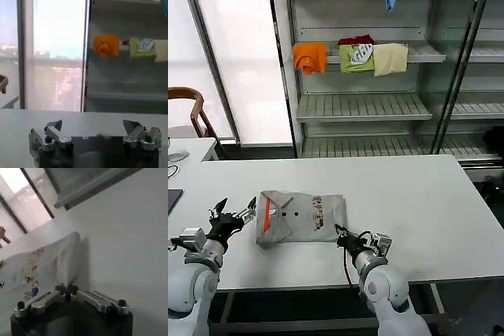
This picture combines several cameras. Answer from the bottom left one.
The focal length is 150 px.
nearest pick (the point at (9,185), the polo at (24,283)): The polo at (24,283)
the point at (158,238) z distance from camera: 22.5 cm
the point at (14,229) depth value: 193.3 cm
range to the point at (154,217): 27.0 cm
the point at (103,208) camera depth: 40.7 cm
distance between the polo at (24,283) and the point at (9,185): 169.6 cm
